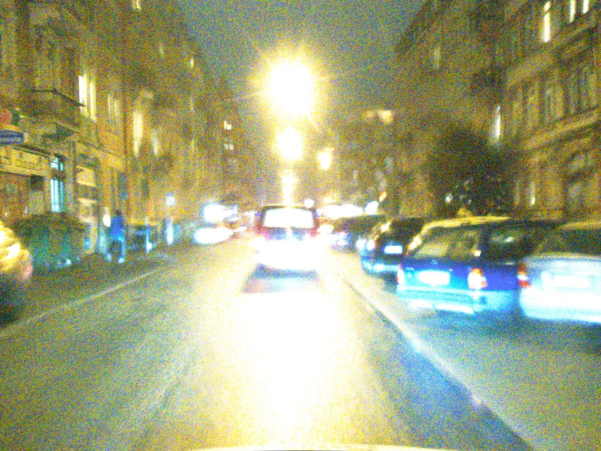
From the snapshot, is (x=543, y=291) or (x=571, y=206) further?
(x=571, y=206)

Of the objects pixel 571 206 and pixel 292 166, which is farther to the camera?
pixel 292 166

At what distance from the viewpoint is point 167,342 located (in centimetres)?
757

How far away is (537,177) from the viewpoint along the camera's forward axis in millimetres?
28968

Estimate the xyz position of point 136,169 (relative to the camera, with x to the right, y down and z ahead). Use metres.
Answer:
(-8.44, -2.76, 31.18)

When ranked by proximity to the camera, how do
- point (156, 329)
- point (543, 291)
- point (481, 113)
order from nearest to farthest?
1. point (543, 291)
2. point (156, 329)
3. point (481, 113)

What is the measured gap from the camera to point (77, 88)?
23031 millimetres

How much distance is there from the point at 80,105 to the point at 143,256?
631cm

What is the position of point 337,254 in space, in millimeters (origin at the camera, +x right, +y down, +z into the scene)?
(1732, 1290, 28676)

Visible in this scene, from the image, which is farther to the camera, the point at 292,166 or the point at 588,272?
the point at 292,166

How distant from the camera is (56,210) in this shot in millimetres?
20993

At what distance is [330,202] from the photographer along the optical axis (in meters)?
65.0

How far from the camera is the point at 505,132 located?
32694mm

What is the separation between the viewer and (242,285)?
14.2 m

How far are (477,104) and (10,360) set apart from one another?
32.6 meters

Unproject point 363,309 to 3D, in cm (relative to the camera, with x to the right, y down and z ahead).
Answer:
(109, 140, 1062)

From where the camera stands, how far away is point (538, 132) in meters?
28.7

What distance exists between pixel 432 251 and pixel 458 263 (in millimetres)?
491

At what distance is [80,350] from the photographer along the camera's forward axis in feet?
23.6

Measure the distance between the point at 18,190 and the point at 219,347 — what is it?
1332 centimetres

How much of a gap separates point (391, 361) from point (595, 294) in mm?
2380

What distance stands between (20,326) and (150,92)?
25.3 meters

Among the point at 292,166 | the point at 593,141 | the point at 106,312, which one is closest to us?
the point at 106,312
